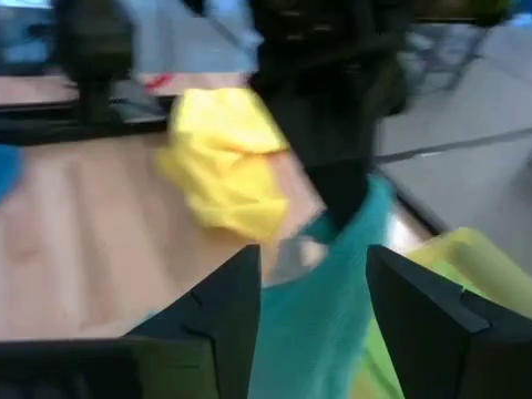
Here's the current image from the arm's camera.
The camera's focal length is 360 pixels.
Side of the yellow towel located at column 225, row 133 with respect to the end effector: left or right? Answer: left
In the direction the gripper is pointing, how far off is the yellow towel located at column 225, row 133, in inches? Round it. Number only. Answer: 17
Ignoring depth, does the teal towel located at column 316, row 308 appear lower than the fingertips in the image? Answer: Yes.
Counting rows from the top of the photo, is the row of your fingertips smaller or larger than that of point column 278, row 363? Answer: Smaller.
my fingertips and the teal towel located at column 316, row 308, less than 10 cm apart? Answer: Yes.
